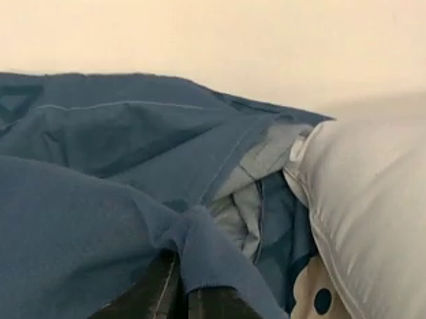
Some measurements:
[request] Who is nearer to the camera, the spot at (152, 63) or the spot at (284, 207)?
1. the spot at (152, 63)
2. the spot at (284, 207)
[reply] 2. the spot at (284, 207)
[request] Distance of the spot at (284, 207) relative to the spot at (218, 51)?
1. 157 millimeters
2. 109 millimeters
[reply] 1. 157 millimeters
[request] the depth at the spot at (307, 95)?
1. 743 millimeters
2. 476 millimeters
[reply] 2. 476 millimeters
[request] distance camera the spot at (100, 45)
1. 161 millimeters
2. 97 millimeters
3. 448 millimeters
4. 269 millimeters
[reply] 3. 448 millimeters
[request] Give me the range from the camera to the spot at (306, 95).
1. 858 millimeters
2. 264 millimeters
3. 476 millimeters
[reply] 3. 476 millimeters
